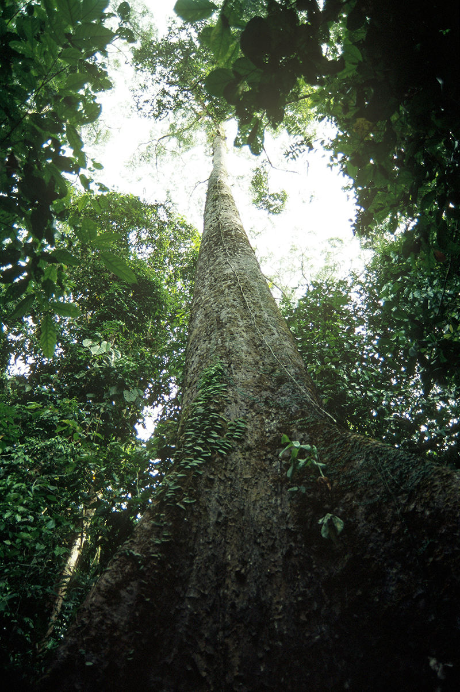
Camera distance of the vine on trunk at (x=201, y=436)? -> Around 8ft.
